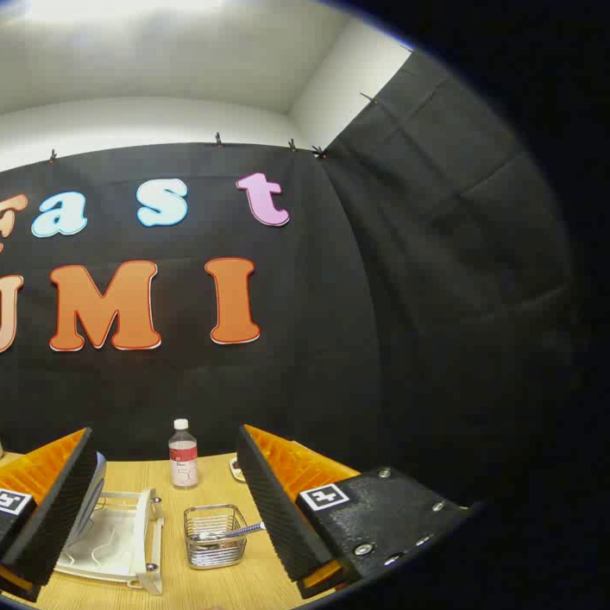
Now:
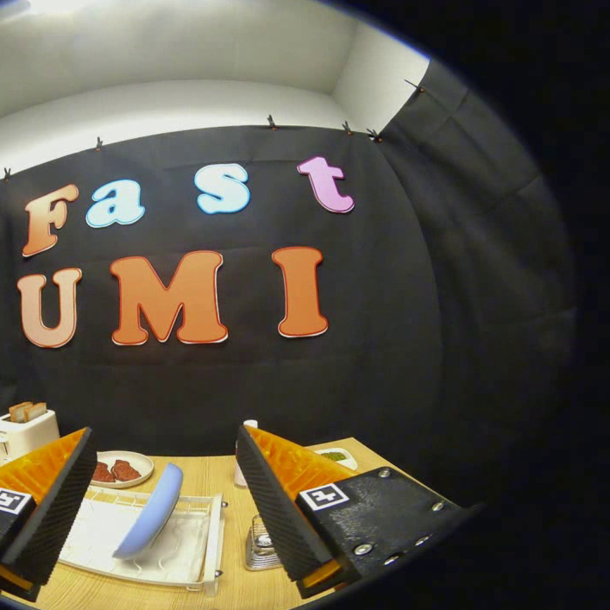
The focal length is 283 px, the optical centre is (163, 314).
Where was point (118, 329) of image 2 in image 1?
[56, 335]
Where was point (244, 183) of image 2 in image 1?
[183, 197]
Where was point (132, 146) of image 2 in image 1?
[83, 159]
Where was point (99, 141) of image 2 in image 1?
[53, 154]
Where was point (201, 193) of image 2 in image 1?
[141, 206]
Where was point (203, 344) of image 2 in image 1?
[136, 350]
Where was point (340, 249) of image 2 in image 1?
[273, 260]
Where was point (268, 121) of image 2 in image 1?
[215, 138]
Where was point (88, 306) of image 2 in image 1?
[28, 313]
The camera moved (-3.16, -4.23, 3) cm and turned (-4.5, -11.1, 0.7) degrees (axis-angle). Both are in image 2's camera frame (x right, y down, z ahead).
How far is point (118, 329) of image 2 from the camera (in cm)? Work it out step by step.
In image 1: (56, 335)
Lens distortion: too large to triangulate
Depth by eye ≈ 83.7 cm
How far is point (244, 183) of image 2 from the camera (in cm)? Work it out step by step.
In image 1: (183, 197)
Lens distortion: too large to triangulate
Depth by eye ≈ 82.2 cm
